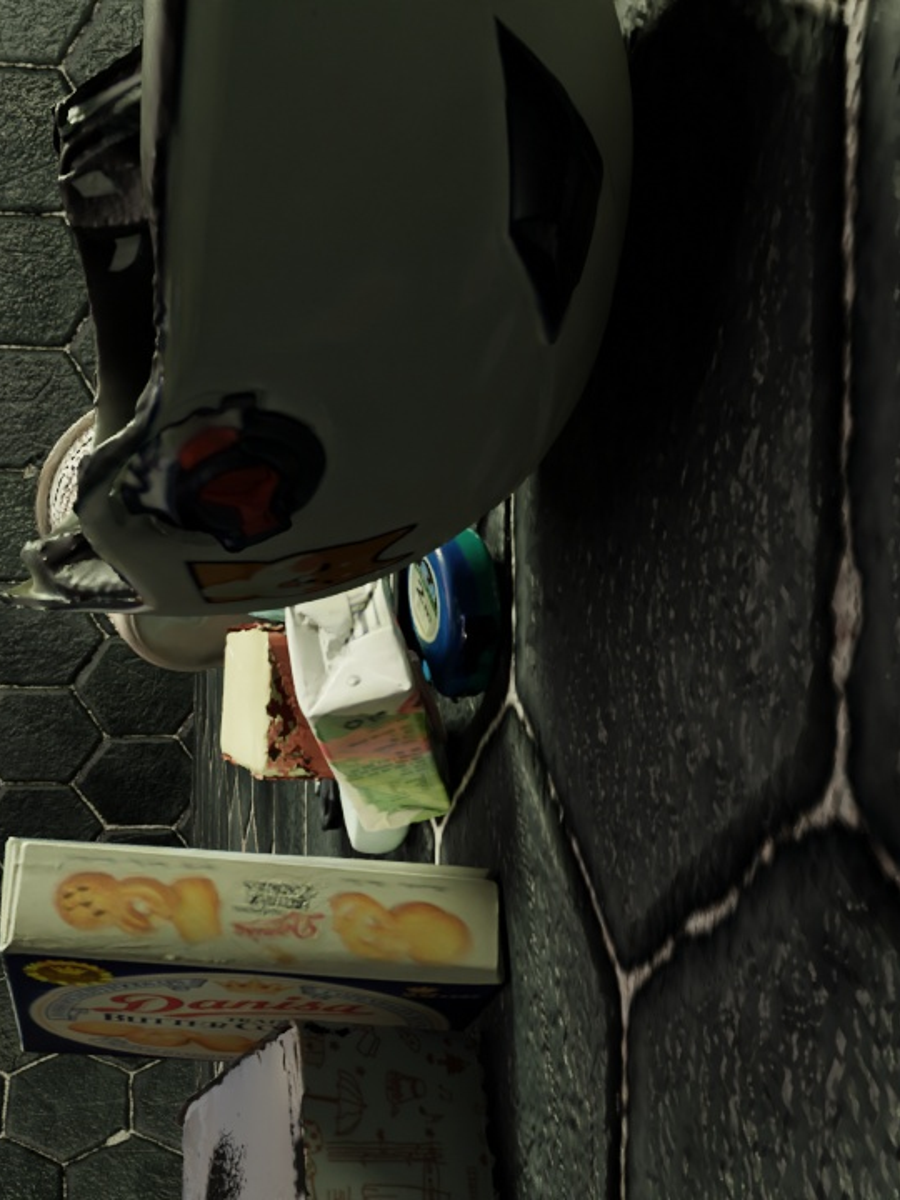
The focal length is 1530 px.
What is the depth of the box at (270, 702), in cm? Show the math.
Endpoints: (233, 631), (282, 779)
Actual span ≈ 9.0 cm
Span in the image = √((282 - 233)² + (779 - 631)²) = 156 px
Distance from the camera = focal length × actual span / span in the image = 1530 × 9.0 / 156 = 88.3 cm
